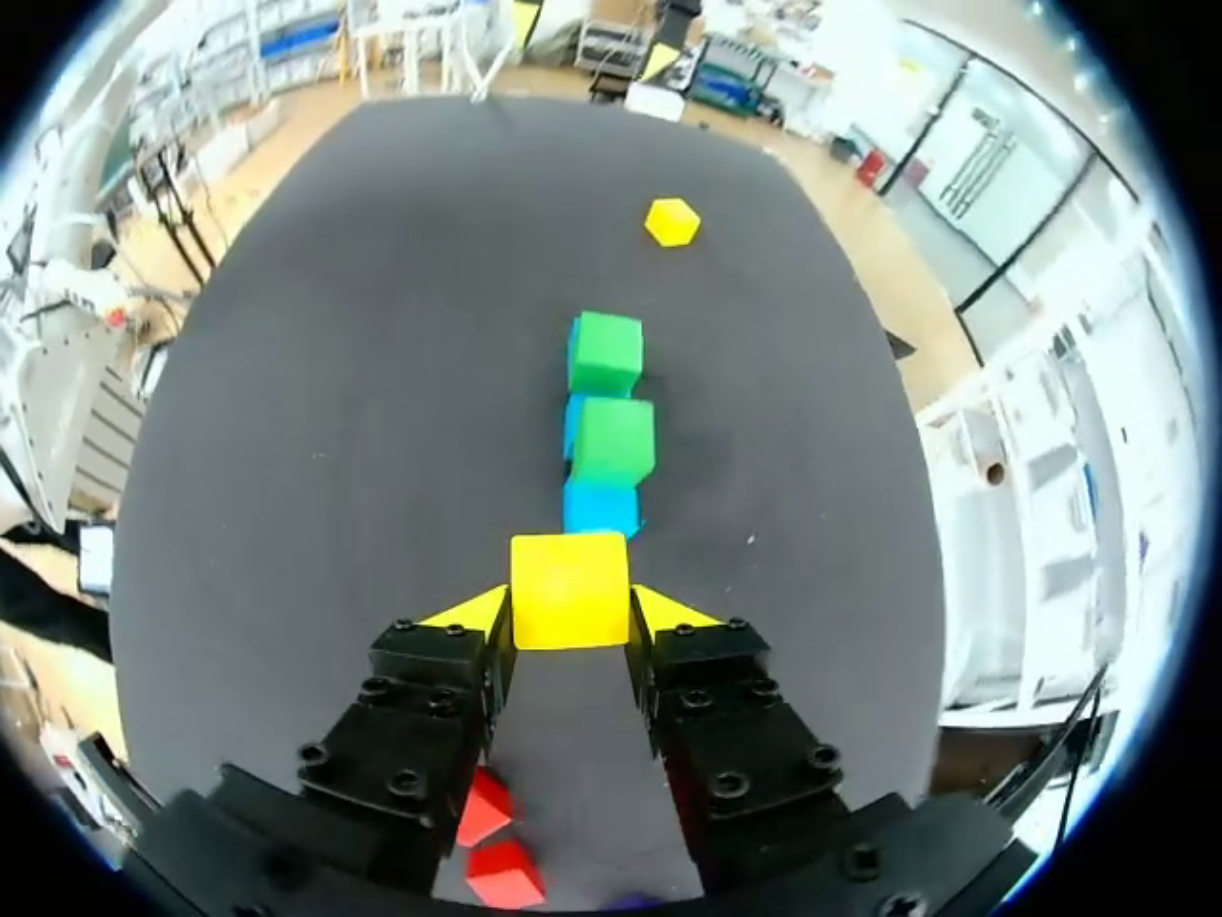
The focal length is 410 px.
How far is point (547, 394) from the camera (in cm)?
23.4
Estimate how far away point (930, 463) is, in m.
1.094
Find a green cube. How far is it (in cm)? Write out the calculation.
Location: (613, 449)
Endpoints: (574, 437), (654, 445)
Apparent span = √((654 − 574)² + (445 − 437)²) = 80 px
Real span ≈ 3.3 cm
Distance = focal length × real span ÷ apparent span = 410 × 3.3 ÷ 80 = 16.9 cm
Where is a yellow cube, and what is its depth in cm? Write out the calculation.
Location: (566, 577)
Endpoints: (510, 591), (629, 591)
Apparent span = 629 − 510 = 119 px
Real span ≈ 3.1 cm
Distance = focal length × real span ÷ apparent span = 410 × 3.1 ÷ 119 = 10.7 cm
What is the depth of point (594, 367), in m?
0.180
